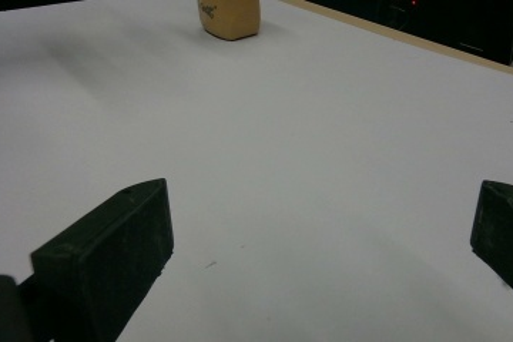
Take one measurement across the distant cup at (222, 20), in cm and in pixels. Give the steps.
True size ≈ 7.4 cm
Opposite edges: (201, 20), (260, 20)
Apparent size = 260 − 201 = 59 px
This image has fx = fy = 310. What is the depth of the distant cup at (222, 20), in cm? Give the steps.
Distance = focal length × true size / apparent size = 310 × 7.4 / 59 = 38.9 cm
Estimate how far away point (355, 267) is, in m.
0.165
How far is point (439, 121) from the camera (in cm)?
28.0
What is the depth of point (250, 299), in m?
0.149
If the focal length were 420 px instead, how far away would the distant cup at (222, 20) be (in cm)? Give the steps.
Distance = focal length × true size / apparent size = 420 × 7.4 / 59 = 52.7 cm
